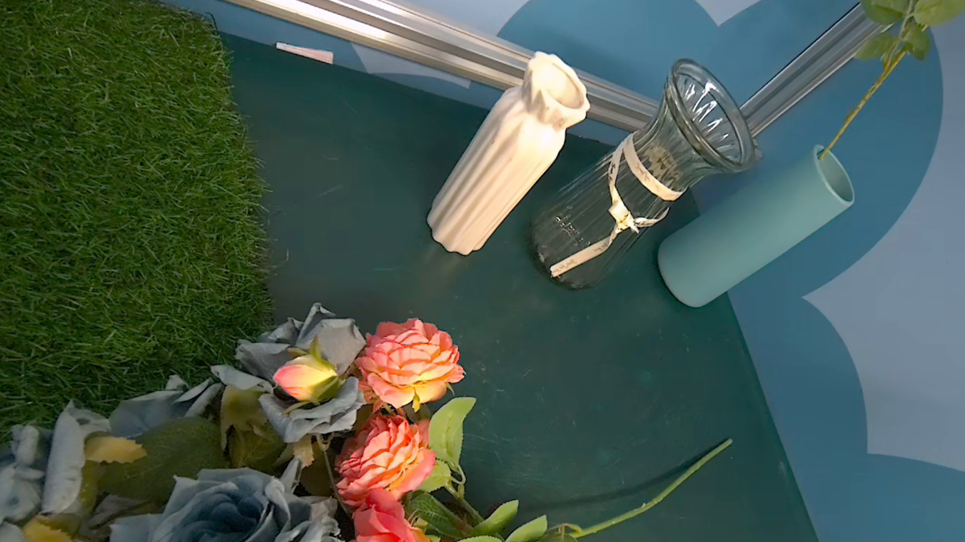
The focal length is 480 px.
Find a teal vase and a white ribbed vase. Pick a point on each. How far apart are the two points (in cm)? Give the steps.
Teal vase: at (719, 249), depth ≈ 55.7 cm
White ribbed vase: at (519, 139), depth ≈ 33.8 cm
Gap in the image plane ≈ 22.4 cm
Depth gap = 55.7 − 33.8 = 21.9 cm
Total distance = √(gap in the image plane² + depth gap²) = √(22.4² + 21.9²) = 31.3 cm
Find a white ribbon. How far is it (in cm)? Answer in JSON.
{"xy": [624, 222], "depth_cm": 41.9}
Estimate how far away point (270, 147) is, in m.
0.380
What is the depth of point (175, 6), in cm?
35.4
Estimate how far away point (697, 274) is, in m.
0.586
